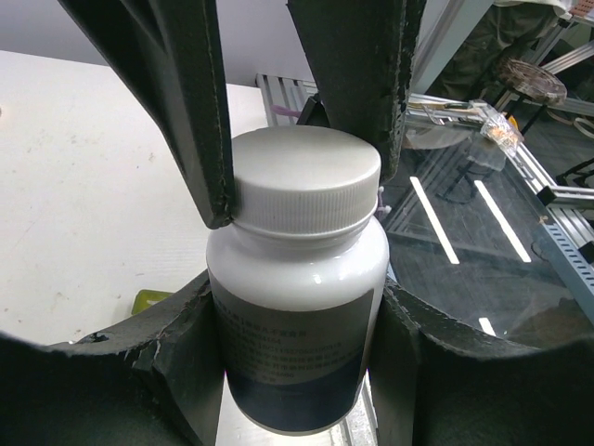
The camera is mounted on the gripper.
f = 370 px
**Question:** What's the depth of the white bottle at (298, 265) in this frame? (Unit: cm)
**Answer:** 8 centimetres from the camera.

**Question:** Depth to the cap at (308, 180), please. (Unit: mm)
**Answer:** 74 millimetres, roughly.

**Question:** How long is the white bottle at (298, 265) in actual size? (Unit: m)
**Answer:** 0.09 metres or so.

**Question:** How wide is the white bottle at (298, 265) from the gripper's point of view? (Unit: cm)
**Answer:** Somewhere near 5 centimetres.

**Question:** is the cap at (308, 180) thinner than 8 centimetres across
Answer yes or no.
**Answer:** yes

